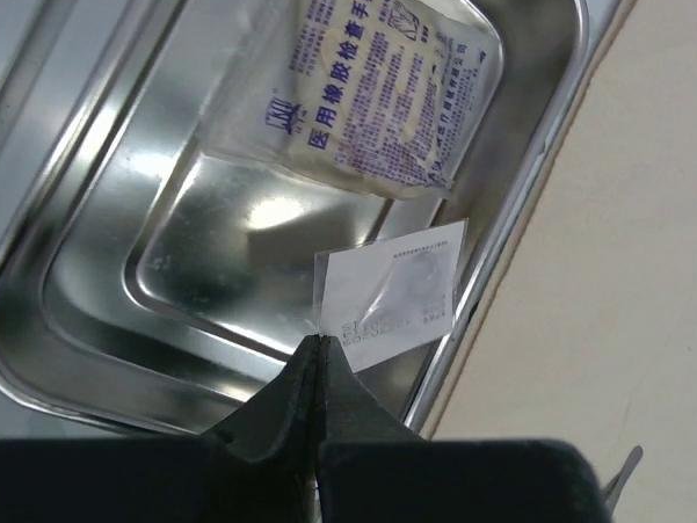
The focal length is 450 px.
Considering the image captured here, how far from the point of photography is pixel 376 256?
5.91 inches

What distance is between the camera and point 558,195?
0.257 meters

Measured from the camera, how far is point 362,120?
7.11 inches

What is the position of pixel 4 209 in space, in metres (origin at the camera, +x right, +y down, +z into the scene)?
(-0.130, -0.020, 0.169)

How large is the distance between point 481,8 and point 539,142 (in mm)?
79

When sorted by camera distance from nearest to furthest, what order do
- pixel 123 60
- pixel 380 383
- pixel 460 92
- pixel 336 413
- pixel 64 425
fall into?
pixel 336 413 → pixel 123 60 → pixel 64 425 → pixel 460 92 → pixel 380 383

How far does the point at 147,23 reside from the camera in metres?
0.169

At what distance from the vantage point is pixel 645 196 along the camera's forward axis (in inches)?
11.18

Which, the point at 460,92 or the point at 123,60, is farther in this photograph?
the point at 460,92

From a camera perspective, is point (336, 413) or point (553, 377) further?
point (553, 377)

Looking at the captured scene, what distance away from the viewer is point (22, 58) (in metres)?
0.168

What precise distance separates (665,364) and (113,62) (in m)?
0.368

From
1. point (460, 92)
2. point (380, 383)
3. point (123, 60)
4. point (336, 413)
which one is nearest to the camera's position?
point (336, 413)

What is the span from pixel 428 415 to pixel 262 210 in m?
0.141

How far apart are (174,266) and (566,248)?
21.5cm

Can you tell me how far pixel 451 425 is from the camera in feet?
0.814

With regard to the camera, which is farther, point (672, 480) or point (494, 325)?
point (672, 480)

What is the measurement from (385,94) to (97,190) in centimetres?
11.9

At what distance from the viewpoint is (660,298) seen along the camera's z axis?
302mm

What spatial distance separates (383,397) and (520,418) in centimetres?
9.3

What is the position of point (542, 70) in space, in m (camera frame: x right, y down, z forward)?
(0.091, -0.089, 0.211)

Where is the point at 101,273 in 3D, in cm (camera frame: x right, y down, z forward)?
(-9.8, 0.5, 17.7)

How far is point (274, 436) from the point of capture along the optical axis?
0.236ft
